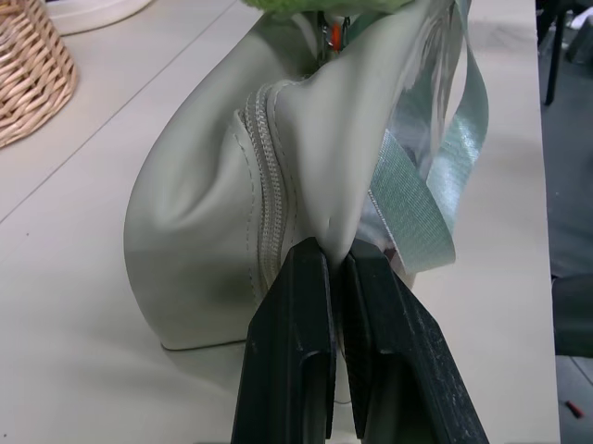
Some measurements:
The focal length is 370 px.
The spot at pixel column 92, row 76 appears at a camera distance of 387 mm.
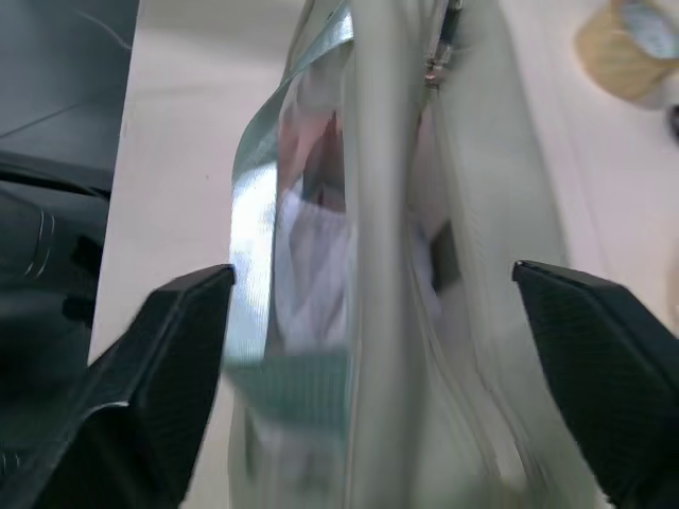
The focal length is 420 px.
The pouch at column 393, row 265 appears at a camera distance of 97 mm.
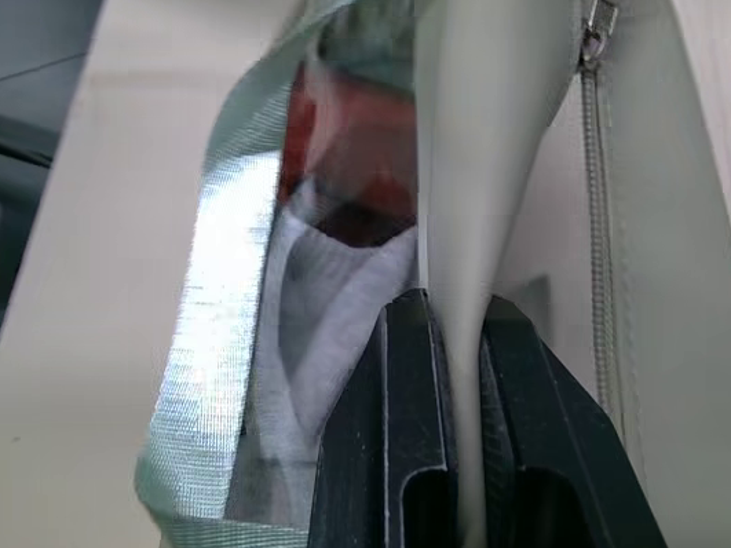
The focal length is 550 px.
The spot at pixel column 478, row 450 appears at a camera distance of 66 mm.
